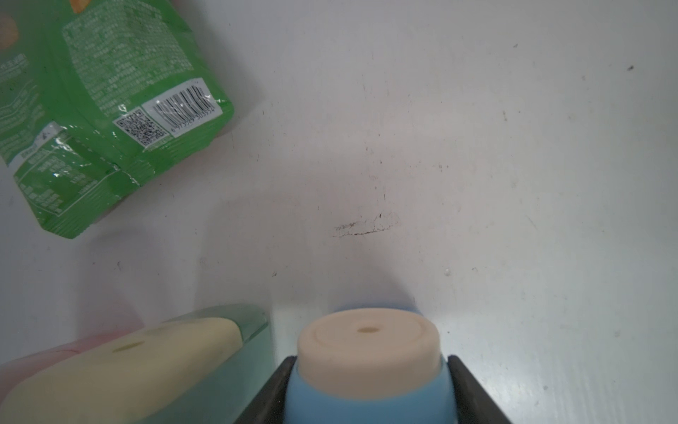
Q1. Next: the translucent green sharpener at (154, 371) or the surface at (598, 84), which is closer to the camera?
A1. the translucent green sharpener at (154, 371)

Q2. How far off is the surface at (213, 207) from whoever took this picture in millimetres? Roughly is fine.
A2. about 153mm

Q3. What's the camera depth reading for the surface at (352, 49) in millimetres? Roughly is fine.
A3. about 149mm

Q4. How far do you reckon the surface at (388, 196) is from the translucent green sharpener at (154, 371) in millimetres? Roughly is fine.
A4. about 126mm

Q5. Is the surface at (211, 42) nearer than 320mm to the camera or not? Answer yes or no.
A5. yes

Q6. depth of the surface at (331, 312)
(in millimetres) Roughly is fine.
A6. about 147mm

